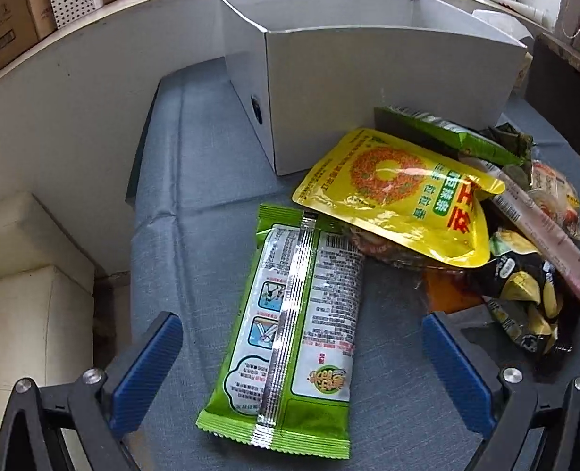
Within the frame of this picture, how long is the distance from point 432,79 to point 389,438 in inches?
10.16

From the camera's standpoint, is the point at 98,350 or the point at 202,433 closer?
the point at 202,433

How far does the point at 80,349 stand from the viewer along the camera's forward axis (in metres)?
0.51

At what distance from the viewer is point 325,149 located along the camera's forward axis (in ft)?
0.73

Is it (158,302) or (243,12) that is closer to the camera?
(158,302)

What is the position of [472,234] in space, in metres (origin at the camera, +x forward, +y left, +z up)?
(0.135, -0.099, 0.000)

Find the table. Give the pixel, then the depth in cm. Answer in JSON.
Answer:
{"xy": [196, 168], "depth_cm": 24.2}

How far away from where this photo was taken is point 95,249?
25.90 inches

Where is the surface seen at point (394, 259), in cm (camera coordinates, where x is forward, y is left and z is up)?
(16.3, -6.1, -1.4)

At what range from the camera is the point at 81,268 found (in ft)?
2.04

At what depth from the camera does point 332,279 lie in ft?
0.55

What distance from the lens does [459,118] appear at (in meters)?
0.24

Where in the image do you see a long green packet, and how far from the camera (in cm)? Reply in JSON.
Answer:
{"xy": [295, 323], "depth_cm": 15.0}

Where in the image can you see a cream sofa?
(3, 304)

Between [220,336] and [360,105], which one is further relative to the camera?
[360,105]

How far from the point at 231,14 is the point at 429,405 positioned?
325 millimetres

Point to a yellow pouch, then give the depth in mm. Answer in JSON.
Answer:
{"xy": [404, 196], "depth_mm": 158}

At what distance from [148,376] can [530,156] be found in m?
0.34

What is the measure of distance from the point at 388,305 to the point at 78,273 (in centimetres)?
74.9

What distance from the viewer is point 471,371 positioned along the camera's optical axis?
66mm

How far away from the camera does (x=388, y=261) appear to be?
6.61 inches
